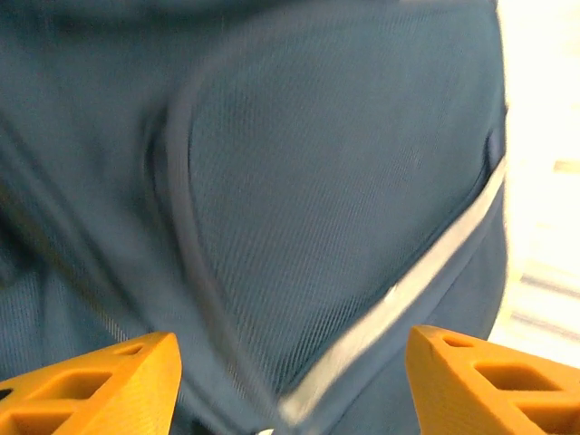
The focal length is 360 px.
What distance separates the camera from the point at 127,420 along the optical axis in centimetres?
6.7

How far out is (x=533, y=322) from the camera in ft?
2.176

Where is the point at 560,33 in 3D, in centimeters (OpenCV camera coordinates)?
(39.5, -26.6, 50.8)

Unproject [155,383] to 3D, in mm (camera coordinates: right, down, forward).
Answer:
(-30, 38, 80)

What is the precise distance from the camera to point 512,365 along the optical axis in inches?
2.80

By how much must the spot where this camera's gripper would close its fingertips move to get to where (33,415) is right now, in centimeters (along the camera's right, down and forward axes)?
(-4.5, -0.1, -3.4)

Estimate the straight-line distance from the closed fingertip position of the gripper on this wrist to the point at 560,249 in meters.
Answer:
0.756

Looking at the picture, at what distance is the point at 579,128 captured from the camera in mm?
668

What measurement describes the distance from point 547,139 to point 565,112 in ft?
0.278

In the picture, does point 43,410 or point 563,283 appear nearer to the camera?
point 43,410

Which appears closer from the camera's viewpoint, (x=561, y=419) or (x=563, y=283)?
(x=561, y=419)

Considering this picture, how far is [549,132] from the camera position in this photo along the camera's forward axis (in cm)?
56.6

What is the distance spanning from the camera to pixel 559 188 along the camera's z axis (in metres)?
0.671

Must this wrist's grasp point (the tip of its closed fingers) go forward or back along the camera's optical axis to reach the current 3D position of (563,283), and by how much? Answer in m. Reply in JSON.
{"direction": "forward", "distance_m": 0.548}

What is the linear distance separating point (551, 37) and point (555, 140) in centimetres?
18.2

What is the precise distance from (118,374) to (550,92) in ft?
2.198

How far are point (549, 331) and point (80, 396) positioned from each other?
792mm

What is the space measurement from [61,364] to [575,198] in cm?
82.2

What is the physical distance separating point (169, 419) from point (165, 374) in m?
0.013

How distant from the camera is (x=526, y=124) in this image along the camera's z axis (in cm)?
49.3

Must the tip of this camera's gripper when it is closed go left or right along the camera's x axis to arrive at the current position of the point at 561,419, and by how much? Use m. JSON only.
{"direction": "right", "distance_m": 0.045}

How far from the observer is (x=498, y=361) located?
7.1cm

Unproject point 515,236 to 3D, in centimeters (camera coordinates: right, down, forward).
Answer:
(36.0, 3.1, 55.6)

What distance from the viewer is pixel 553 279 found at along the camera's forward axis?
0.653 m

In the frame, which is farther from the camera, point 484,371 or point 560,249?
point 560,249
